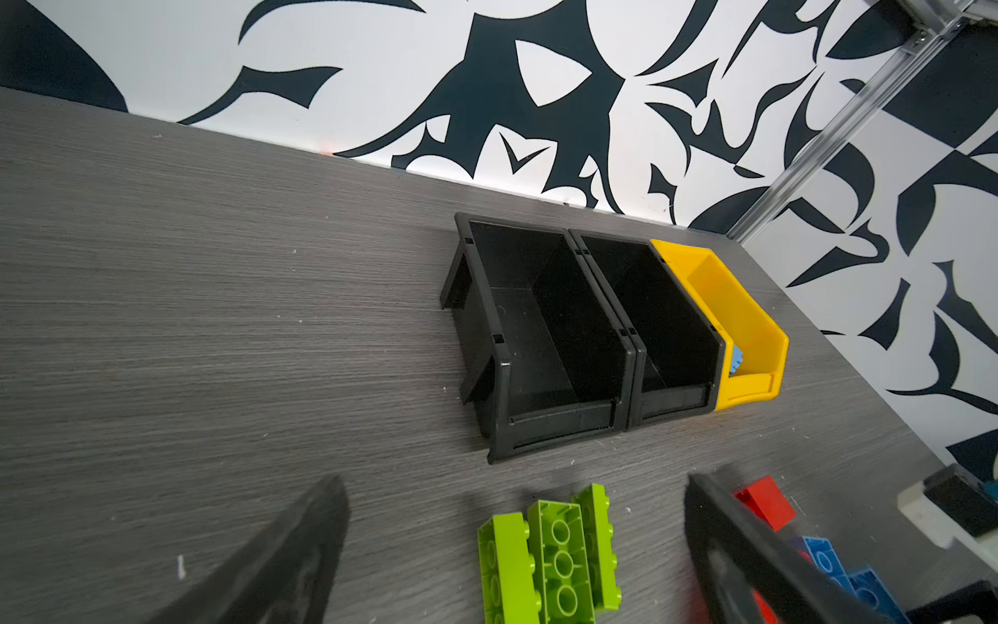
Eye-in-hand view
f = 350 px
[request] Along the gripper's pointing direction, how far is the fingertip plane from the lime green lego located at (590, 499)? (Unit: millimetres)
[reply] 92
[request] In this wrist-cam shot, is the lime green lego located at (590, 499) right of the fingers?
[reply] Yep.
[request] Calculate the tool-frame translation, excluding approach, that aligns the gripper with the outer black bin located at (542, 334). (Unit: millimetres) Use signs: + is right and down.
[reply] [35, 104]
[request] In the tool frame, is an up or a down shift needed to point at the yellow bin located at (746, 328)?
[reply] down
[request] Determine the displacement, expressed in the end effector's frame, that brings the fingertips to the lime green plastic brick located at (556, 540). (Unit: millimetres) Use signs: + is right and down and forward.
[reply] [30, 135, 68]
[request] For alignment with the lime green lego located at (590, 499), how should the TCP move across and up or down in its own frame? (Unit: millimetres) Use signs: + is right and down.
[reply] [56, 133]
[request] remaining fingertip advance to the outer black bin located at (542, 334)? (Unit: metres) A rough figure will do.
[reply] 0.24
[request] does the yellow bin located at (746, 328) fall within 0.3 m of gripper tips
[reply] Nope.
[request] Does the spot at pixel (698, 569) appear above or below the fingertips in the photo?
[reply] Below.
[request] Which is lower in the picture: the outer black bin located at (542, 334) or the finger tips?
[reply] The finger tips.
